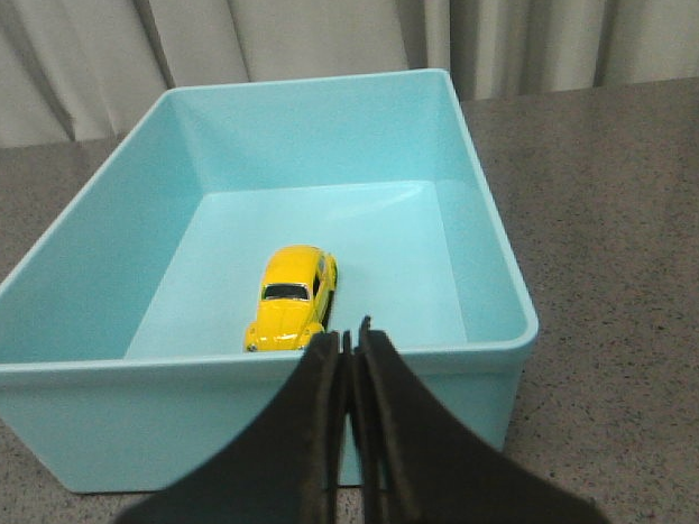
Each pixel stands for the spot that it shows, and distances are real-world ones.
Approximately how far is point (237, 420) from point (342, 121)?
30.6 centimetres

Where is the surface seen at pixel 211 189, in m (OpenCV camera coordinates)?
(-0.130, -0.069, 0.518)

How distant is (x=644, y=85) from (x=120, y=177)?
0.582 m

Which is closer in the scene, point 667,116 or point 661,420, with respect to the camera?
point 661,420

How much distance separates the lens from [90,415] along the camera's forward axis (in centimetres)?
23.6

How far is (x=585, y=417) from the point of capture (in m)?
0.295

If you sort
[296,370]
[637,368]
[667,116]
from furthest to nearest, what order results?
[667,116] → [637,368] → [296,370]

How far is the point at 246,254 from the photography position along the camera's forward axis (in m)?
0.439

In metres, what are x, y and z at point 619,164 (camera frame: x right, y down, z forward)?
(0.246, -0.089, 0.502)

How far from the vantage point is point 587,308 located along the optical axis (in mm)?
359

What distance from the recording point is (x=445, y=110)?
1.385 feet

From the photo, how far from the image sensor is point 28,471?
0.990ft

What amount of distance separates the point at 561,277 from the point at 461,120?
0.129 meters

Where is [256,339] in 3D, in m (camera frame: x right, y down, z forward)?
(-0.055, 0.045, 0.326)

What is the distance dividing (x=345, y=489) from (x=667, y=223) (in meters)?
0.318

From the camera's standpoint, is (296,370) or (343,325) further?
(343,325)

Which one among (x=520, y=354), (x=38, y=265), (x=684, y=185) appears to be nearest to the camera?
(x=520, y=354)

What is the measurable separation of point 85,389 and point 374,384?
0.173 m

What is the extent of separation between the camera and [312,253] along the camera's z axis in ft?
1.197

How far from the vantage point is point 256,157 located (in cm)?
49.8

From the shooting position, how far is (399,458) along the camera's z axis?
69mm

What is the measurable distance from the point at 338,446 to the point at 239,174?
1.440 ft

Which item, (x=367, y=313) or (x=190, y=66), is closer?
(x=367, y=313)
